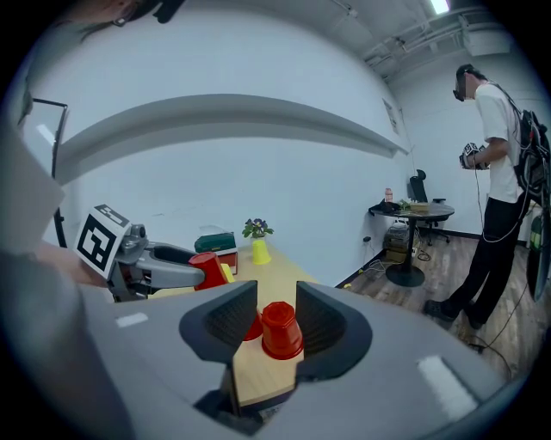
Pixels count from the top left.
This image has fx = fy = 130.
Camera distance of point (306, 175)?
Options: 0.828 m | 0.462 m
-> 0.828 m
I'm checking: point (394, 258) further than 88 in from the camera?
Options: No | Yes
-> No
